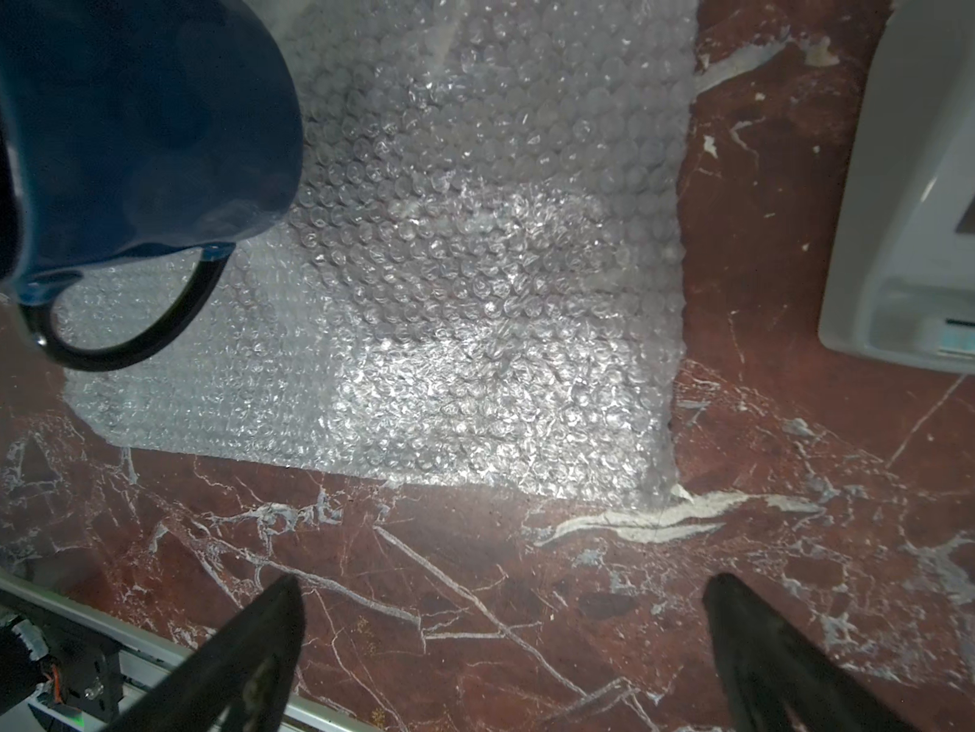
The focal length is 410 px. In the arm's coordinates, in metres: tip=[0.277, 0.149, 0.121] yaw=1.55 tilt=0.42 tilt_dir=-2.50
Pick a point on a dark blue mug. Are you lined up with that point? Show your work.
Dark blue mug: at (117, 118)
Spot straight below the gripper: (566, 441)
Error right in the image ~ -0.099 m
Error up in the image ~ 0.105 m
Image right, in the arm's axes = (cos(yaw), sin(yaw)) = (cos(1.55), sin(1.55)) = (0.021, 1.000)
Image up, in the arm's axes = (-sin(yaw), cos(yaw)) = (-1.000, 0.021)
Move = error right * image right + error up * image up = -0.099 * (0.021, 1.000) + 0.105 * (-1.000, 0.021) = (-0.107, -0.097) m
Target = tip + move = (0.277, 0.149) + (-0.107, -0.097) = (0.170, 0.052) m
Distance to move = sqrt((-0.107)**2 + (-0.097)**2) = 0.144 m
Lined up (within 0.02 m)? 0.144 >= 0.02, so no
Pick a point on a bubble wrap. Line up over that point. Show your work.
Bubble wrap: at (437, 333)
Spot straight below the gripper: (566, 441)
Error right in the image ~ -0.066 m
Error up in the image ~ 0.047 m
Image right, in the arm's axes = (cos(yaw), sin(yaw)) = (cos(1.55), sin(1.55)) = (0.021, 1.000)
Image up, in the arm's axes = (-sin(yaw), cos(yaw)) = (-1.000, 0.021)
Move = error right * image right + error up * image up = -0.066 * (0.021, 1.000) + 0.047 * (-1.000, 0.021) = (-0.048, -0.065) m
Target = tip + move = (0.277, 0.149) + (-0.048, -0.065) = (0.229, 0.084) m
Distance to move = sqrt((-0.048)**2 + (-0.065)**2) = 0.081 m
Lined up to begin with (within 0.02 m)? 0.081 >= 0.02, so no
